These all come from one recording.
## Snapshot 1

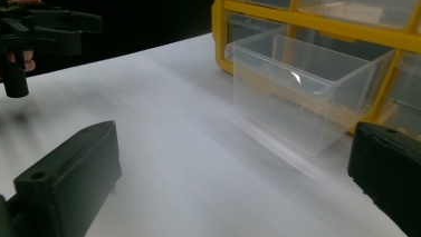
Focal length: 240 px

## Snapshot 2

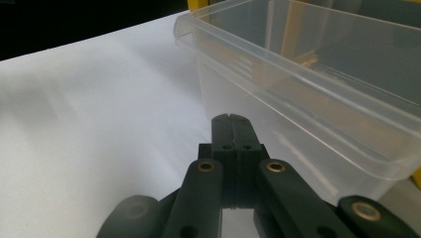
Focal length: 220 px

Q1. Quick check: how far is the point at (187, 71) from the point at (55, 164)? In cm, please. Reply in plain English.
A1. Estimated: 16.9 cm.

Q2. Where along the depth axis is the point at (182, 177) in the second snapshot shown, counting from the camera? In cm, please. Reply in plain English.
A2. I'd say 16.2 cm.

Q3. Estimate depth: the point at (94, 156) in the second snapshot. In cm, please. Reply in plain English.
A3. 18.1 cm.

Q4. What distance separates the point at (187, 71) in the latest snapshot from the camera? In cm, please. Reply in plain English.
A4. Roughly 27.4 cm from the viewpoint.

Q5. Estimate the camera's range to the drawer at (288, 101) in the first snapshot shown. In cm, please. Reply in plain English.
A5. Maybe 22.1 cm.

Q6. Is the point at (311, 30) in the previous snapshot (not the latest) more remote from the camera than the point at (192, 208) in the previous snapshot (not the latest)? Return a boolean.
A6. True

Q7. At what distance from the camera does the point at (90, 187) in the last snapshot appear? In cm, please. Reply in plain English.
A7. Depth: 15.9 cm.

